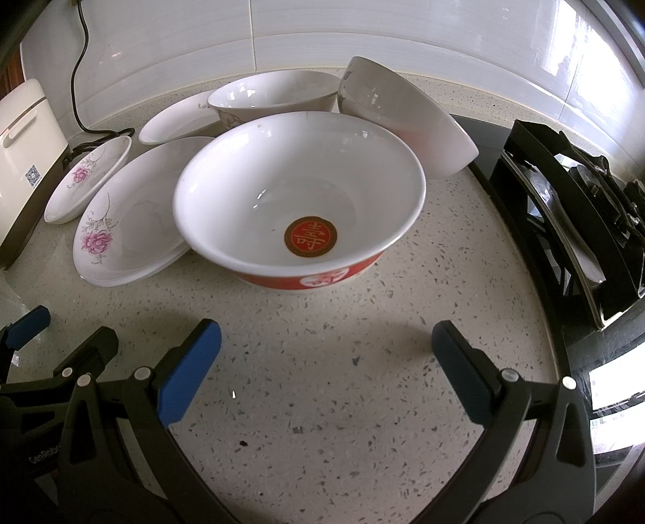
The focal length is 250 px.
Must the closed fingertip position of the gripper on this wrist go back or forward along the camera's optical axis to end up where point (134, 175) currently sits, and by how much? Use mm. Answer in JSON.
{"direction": "forward", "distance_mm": 45}

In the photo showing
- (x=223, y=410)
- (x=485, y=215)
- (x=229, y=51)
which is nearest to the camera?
(x=223, y=410)

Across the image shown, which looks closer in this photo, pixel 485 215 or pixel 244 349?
pixel 244 349

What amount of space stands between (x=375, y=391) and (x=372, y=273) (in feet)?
0.188

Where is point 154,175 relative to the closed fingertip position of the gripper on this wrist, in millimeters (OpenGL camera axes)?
(-151, 107, -45)

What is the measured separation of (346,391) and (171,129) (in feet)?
1.037

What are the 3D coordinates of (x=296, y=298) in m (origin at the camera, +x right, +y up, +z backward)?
(-0.013, -0.020, -0.113)

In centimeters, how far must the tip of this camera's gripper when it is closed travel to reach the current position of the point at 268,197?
7.9

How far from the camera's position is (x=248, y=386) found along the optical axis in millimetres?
89

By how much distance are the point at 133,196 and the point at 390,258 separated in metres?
0.206

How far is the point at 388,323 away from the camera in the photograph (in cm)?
10.6

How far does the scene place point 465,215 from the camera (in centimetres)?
14.6

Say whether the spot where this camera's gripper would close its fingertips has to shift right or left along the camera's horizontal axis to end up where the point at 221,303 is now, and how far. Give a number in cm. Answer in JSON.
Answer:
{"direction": "left", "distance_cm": 5.0}

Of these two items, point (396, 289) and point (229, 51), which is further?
point (229, 51)

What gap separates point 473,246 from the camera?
0.429 ft

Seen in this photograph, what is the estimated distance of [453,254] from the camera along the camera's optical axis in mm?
129

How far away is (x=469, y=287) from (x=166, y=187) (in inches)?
8.54

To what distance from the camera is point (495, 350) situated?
93 mm

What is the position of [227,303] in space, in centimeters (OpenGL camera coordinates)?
(-4.5, -2.2, -10.9)

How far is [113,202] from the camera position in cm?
15.9

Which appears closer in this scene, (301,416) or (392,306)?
(301,416)

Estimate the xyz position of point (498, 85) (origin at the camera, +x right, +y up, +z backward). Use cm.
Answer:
(26.8, 26.3, -24.2)

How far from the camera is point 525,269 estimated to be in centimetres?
11.9

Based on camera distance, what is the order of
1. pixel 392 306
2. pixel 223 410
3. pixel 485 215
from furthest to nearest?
pixel 485 215 → pixel 392 306 → pixel 223 410

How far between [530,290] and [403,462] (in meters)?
0.118

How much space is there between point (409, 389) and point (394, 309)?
0.038 metres

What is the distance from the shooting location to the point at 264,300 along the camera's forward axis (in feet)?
0.364
